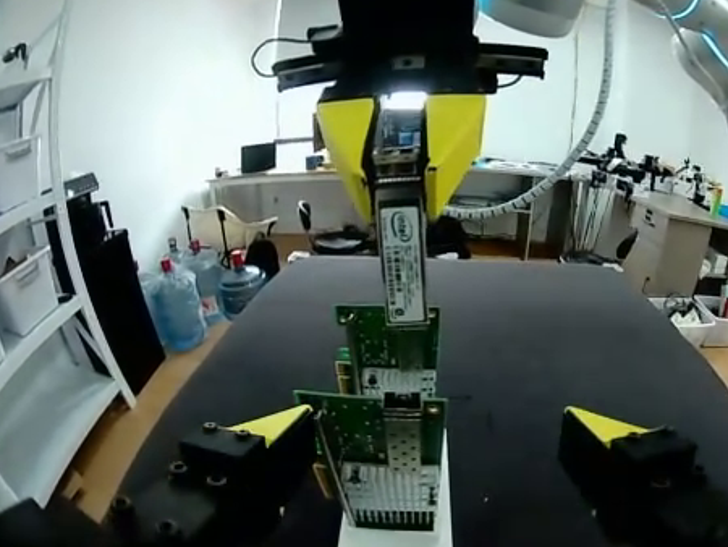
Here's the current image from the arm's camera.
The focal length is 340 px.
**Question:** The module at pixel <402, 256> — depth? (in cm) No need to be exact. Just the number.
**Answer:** 13

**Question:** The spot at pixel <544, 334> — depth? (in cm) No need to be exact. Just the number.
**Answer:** 40

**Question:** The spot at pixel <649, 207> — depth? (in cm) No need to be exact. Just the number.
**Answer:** 138

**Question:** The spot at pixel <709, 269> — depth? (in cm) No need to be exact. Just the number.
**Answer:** 126

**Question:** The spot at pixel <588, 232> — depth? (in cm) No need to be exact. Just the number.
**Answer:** 210

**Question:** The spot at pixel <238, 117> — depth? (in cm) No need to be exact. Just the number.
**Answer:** 279

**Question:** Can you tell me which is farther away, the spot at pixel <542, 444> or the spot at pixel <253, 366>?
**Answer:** spot at pixel <253, 366>

